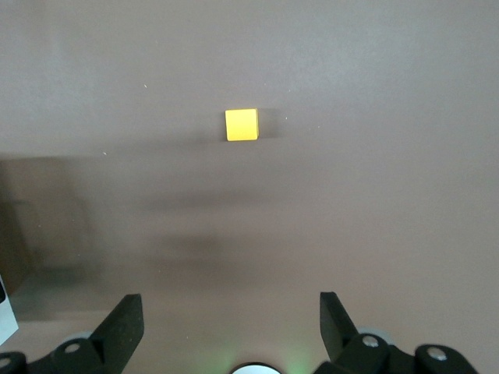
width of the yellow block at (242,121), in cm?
Roughly 5.4 centimeters.

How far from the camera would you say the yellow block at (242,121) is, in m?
Roughly 0.508 meters.

